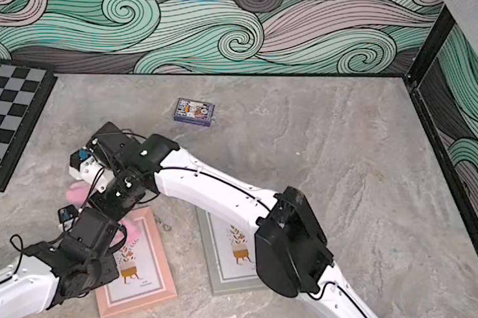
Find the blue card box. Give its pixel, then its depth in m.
(188, 111), 1.140 m
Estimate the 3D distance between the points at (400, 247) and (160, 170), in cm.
56.1
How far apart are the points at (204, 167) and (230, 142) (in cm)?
43.3
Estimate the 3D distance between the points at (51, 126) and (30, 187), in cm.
17.3
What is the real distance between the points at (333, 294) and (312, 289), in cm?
3.1
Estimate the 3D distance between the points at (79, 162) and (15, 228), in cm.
23.1
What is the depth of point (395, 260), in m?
0.920
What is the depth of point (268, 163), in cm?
107.1
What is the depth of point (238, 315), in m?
0.852
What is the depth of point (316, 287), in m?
0.628
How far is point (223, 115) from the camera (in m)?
1.164
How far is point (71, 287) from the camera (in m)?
0.642
